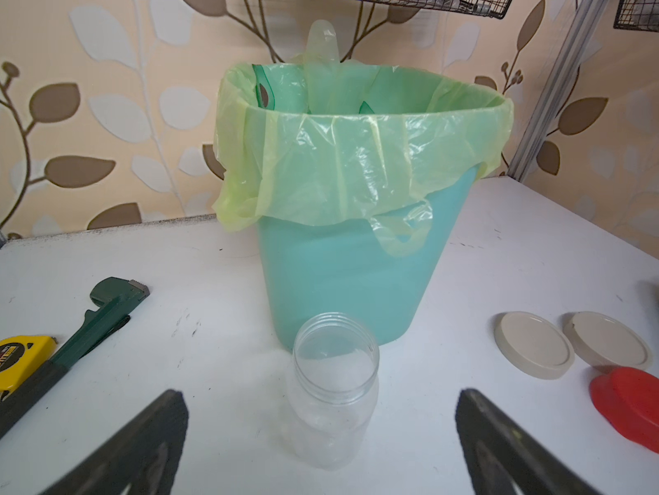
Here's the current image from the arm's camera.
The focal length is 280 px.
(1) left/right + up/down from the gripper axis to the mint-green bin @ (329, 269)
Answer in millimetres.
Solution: right: 6 millimetres, down: 30 millimetres
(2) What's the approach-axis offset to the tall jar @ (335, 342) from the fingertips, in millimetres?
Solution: 92 millimetres
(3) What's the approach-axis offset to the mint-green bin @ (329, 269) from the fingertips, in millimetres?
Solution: 134 millimetres
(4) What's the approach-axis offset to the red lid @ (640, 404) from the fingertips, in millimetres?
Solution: 113 millimetres
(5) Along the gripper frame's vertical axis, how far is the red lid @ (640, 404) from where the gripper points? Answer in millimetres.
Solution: down: 164 millimetres
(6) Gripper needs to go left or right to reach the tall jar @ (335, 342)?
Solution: right
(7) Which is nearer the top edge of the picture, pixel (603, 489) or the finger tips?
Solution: the finger tips
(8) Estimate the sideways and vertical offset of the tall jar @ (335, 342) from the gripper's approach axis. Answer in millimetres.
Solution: right: 10 millimetres, down: 66 millimetres
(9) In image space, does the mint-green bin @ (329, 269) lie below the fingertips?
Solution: no
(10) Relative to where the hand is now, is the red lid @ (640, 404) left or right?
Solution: right
